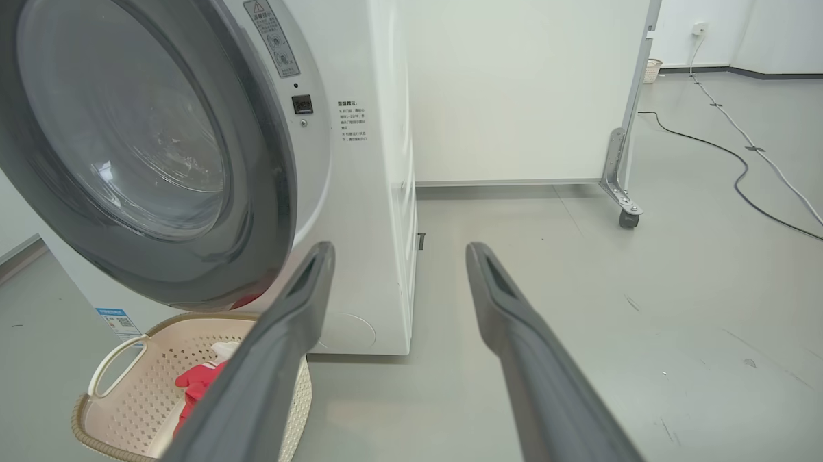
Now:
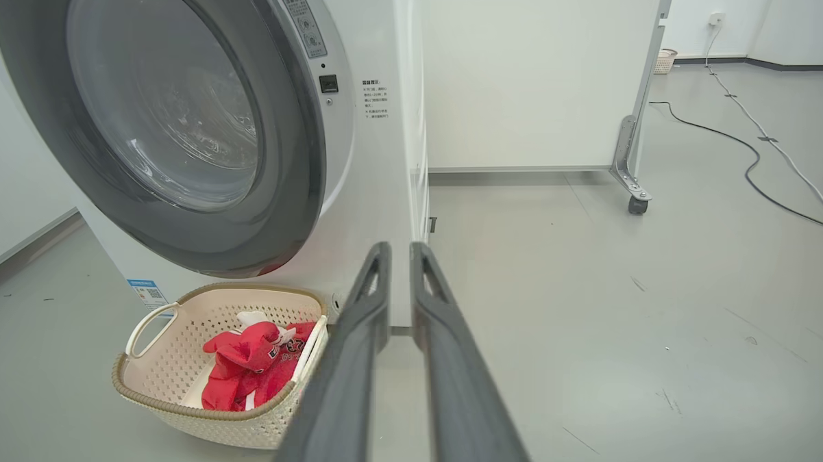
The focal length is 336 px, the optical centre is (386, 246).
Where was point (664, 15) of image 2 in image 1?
[652, 27]
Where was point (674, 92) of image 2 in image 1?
[661, 101]
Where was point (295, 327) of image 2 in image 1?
hidden
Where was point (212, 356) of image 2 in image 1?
[184, 391]
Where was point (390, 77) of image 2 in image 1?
[368, 98]
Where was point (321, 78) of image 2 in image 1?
[294, 98]
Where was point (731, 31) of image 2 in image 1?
[714, 41]
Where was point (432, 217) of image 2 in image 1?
[421, 234]
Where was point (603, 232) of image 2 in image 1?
[595, 247]
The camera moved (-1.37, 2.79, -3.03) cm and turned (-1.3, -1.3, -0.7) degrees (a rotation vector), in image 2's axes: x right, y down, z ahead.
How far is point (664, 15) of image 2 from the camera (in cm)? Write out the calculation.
Same point in image 1: (652, 27)
Lens distortion: too large to triangulate
Depth by eye ~ 73.8 cm
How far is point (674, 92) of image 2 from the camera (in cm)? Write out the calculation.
Same point in image 1: (661, 101)
Lens distortion: too large to triangulate
Depth by eye ~ 181.0 cm
